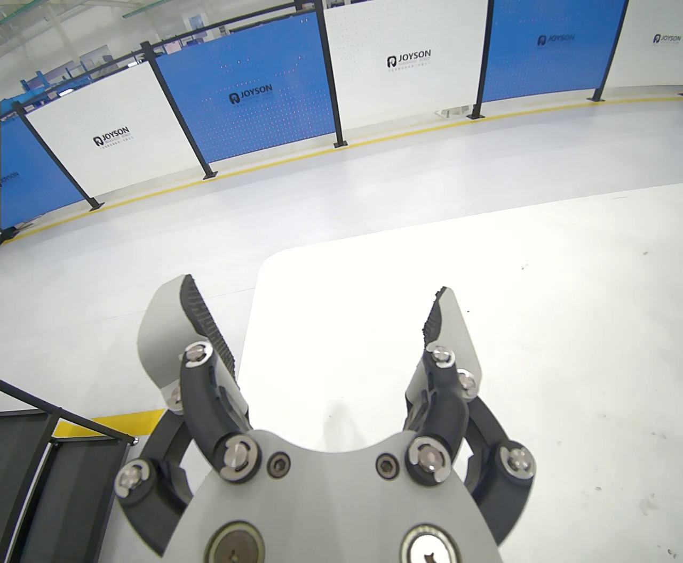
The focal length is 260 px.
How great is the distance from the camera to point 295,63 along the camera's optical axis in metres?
2.063

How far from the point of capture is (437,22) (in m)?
1.936

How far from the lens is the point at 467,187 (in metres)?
1.738

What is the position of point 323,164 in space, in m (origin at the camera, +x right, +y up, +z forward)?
(-0.085, 1.151, 2.363)

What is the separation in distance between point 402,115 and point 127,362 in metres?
2.972

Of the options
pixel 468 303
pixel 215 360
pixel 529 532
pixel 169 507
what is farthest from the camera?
pixel 468 303

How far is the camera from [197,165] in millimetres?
2496

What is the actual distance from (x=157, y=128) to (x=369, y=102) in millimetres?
1967

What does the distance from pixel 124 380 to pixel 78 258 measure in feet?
5.170

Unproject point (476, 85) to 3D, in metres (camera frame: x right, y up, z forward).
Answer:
(1.385, 1.942, 2.320)

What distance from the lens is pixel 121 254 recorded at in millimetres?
1923

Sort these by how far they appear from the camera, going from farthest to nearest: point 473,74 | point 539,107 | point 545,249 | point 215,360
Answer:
point 539,107, point 473,74, point 545,249, point 215,360

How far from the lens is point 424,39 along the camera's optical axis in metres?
2.024

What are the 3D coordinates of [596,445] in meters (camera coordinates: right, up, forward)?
(0.228, -0.136, 0.198)

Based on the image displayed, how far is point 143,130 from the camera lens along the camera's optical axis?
219.8cm

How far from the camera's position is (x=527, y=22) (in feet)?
6.354

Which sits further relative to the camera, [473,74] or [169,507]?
[473,74]

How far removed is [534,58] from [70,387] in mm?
4287

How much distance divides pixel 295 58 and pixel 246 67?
41.6 centimetres

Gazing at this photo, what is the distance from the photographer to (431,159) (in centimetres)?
208.4

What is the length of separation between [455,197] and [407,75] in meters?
1.426

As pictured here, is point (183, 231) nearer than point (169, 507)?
No
